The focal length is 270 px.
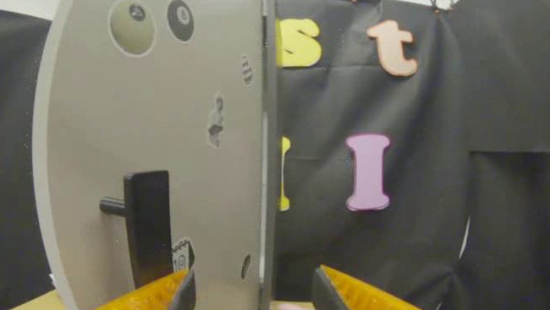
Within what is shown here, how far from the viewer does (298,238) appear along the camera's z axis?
104.5cm

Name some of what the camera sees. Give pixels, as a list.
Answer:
- black bar handle (146, 225)
- shoe cabinet door (155, 136)

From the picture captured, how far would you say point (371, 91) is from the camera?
95.9cm

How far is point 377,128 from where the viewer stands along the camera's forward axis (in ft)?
3.150

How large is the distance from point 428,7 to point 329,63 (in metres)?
0.586

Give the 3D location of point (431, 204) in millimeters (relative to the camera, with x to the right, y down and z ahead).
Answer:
(608, 208, 907)

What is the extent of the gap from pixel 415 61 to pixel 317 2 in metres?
0.490

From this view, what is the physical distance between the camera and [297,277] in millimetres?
1042

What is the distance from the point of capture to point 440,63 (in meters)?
0.864

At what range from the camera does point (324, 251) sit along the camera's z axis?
3.365ft

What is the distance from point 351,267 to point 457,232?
0.474 metres

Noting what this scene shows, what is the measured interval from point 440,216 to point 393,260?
27.6cm

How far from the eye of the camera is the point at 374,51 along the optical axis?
941 mm

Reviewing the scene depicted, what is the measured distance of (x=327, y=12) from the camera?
97.6 cm

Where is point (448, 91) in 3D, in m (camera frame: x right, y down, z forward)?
(0.675, -0.280, 0.866)
